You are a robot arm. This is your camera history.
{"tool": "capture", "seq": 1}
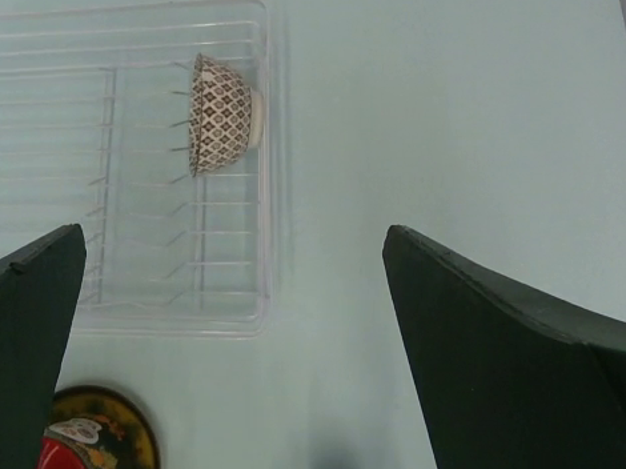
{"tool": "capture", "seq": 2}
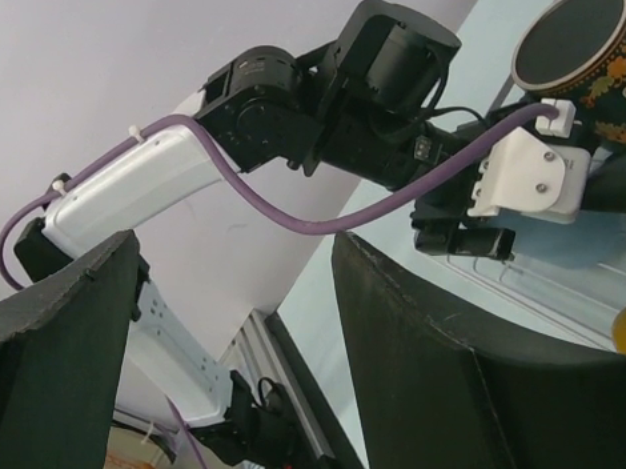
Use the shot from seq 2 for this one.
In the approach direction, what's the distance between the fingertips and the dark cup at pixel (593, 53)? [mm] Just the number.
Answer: 237
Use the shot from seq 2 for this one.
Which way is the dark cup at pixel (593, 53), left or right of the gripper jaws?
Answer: right
